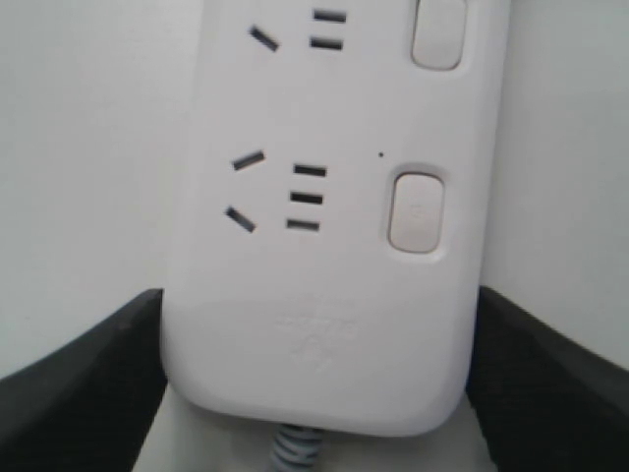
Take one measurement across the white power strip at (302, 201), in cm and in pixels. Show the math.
Physical size ≈ 7.0 cm
Endpoints: (186, 188), (484, 222)
Size in the image = √((484 - 186)² + (222 - 188)²) = 300 px
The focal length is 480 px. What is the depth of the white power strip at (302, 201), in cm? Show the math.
Distance from the camera = focal length · physical size / size in the image = 480 · 7.0 / 300 = 11.2 cm
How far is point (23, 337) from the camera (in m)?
0.144
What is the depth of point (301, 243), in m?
0.110
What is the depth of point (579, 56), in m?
0.144
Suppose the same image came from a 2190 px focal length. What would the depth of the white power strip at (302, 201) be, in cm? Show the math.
Distance from the camera = focal length · physical size / size in the image = 2190 · 7.0 / 300 = 51.1 cm
